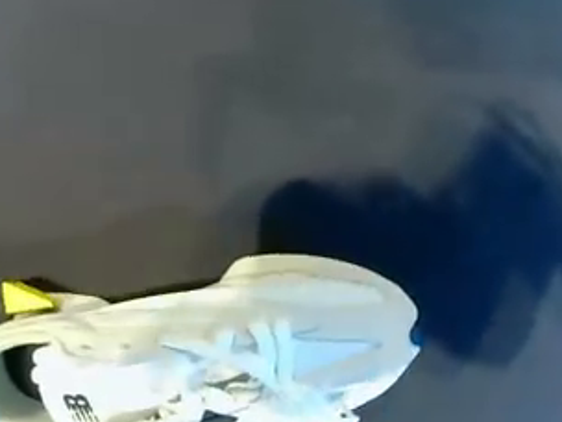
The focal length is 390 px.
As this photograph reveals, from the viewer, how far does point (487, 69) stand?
27.8 cm

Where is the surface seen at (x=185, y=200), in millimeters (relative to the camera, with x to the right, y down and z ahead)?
(-64, -8, 260)

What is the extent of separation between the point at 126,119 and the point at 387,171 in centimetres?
18.7

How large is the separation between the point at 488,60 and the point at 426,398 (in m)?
0.280

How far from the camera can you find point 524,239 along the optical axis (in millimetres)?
271

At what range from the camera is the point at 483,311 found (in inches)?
10.45

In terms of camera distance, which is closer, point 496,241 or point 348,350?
point 348,350

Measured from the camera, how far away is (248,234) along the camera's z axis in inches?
10.23

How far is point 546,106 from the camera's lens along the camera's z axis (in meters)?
0.280

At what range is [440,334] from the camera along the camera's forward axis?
26.2 centimetres

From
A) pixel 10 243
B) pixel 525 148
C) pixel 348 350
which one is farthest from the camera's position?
pixel 525 148

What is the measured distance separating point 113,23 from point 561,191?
1.274 feet

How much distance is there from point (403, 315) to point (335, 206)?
0.297 feet

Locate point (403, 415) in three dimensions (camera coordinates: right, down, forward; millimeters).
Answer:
(98, 149, 256)

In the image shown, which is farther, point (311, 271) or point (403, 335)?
point (311, 271)

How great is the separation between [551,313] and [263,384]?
26.1 centimetres

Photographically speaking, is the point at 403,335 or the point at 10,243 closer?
the point at 403,335

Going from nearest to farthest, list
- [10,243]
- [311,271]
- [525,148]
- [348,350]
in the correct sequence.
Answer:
1. [348,350]
2. [311,271]
3. [10,243]
4. [525,148]

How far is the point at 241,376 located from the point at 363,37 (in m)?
0.250

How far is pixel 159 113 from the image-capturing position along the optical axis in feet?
0.863

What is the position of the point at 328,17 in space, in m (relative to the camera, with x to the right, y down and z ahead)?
(0.038, -0.151, 0.274)

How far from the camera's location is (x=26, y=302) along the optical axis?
0.679 feet

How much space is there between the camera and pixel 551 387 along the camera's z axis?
0.265m
